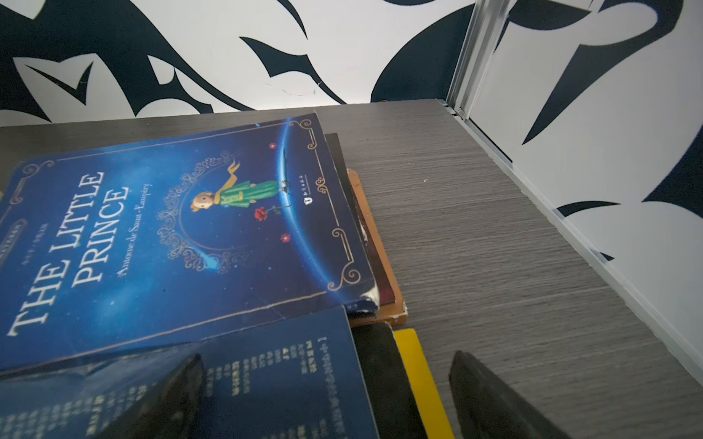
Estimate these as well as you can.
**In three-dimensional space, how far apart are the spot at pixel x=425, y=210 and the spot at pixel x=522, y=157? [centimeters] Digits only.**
21.4

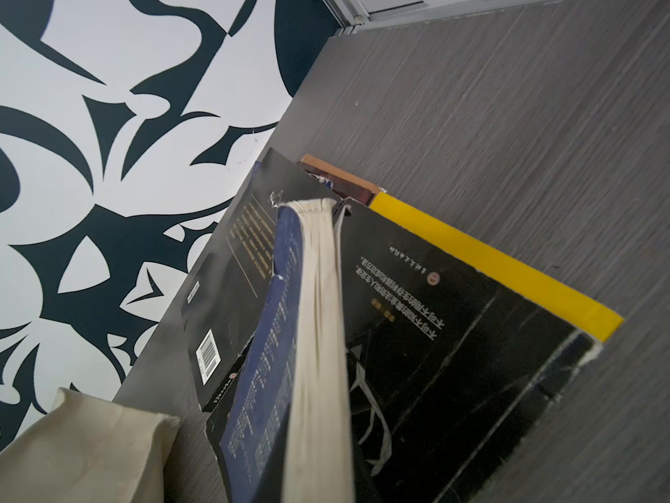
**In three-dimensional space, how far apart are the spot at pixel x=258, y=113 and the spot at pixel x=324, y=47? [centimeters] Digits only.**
14.9

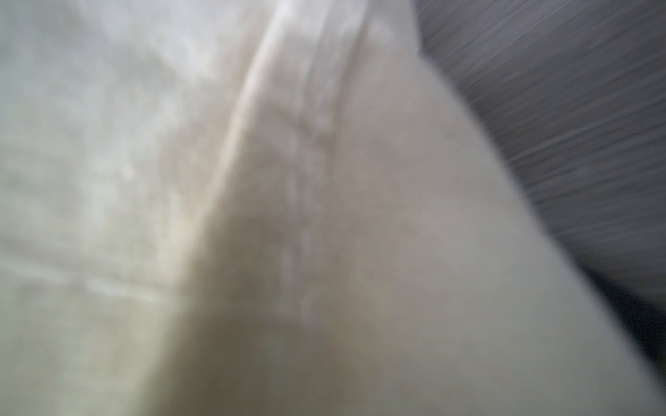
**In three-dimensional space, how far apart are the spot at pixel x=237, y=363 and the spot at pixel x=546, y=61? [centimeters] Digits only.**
16.7

